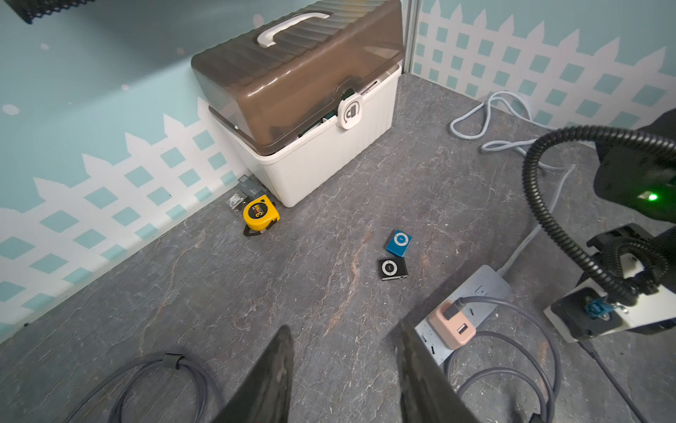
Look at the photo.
Is the grey power strip on the left or right of the gripper as seen in the photo?
right
Is the brown lid on the left or right of the gripper as seen in the photo?
left
By how much should the gripper move forward to bring its tips level with the brown lid (cm)?
26.7
In the picture from the camera on the wrist, what's the up/down difference between the brown lid and the gripper's direction line (cm)?
up: 7.6
How far away along the pointing direction is the grey power strip from the gripper fingertips (cm)?
18.0
